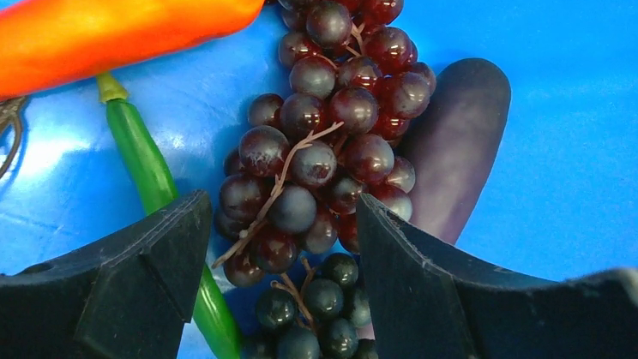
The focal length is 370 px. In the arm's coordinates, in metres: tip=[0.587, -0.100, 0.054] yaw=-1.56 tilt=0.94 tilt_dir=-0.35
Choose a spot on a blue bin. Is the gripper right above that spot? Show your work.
Blue bin: at (541, 9)
Going straight down, the gripper lands at: (281, 198)
Error right in the picture: about 0.117 m
Error up in the picture: about 0.084 m
Picture right, in the arm's axes = (cos(yaw), sin(yaw)) = (cos(-1.56), sin(-1.56)) = (0.011, -1.000)
Picture up, in the arm's axes = (-sin(yaw), cos(yaw)) = (1.000, 0.011)
Move = error right * picture right + error up * picture up = 0.117 * (0.011, -1.000) + 0.084 * (1.000, 0.011) = (0.085, -0.116) m
Goal = tip + move = (0.587, -0.100) + (0.085, -0.116) = (0.672, -0.216) m
Length of the move = sqrt(0.085^2 + (-0.116)^2) = 0.144 m
Lined up (within 0.02 m)? 0.144 >= 0.02, so no
